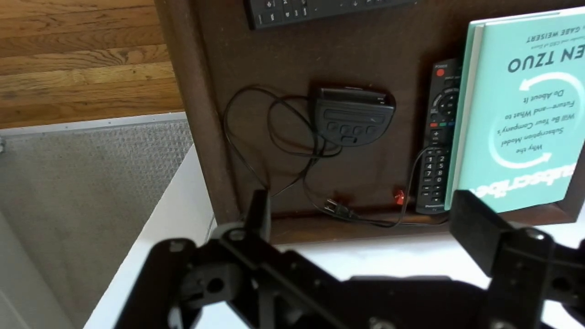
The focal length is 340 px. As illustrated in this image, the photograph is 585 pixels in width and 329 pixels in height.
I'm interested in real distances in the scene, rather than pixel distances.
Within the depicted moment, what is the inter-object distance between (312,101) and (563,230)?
1.344ft

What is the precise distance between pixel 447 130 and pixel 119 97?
1057 mm

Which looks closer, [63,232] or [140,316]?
[140,316]

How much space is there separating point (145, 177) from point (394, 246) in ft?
3.37

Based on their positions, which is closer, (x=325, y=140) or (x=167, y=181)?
(x=325, y=140)

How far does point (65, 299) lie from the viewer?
5.223 feet

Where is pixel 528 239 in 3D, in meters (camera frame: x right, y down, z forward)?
(0.077, 0.024, 0.111)

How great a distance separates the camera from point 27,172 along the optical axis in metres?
1.23

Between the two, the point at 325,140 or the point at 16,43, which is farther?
the point at 16,43

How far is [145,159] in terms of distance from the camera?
3.974 feet

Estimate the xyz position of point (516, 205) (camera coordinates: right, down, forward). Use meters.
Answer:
(0.293, 0.053, 0.443)

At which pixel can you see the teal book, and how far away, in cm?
[526,119], 37.7 cm

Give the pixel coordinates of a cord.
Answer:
(316, 144)

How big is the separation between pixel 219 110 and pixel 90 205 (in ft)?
3.79

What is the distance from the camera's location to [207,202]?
26.04 inches

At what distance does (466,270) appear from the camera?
46.5cm

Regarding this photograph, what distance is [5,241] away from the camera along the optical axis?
135.0 cm

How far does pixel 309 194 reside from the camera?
1.620 feet

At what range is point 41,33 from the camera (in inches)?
39.78
